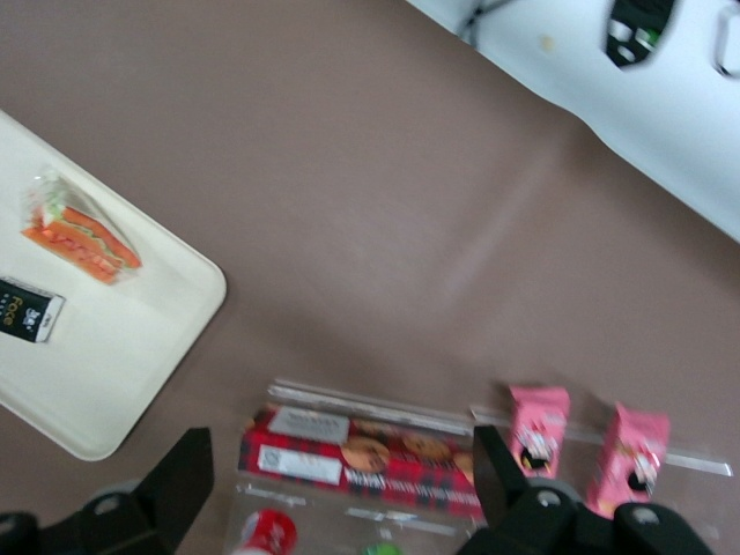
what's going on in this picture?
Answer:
a black robot gripper is over a brown surface with a white tray holding a wrapped sandwich and a dark packet, clear containers with a red cookie package and pink packets, and part of a white object in the top corner.
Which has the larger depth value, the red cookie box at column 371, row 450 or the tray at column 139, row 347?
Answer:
Probably the tray.
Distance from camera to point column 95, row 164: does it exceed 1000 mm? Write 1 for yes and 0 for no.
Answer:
0
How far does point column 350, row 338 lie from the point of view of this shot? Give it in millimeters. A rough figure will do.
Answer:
513 mm, roughly.
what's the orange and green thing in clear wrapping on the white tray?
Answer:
a wrapped sandwich
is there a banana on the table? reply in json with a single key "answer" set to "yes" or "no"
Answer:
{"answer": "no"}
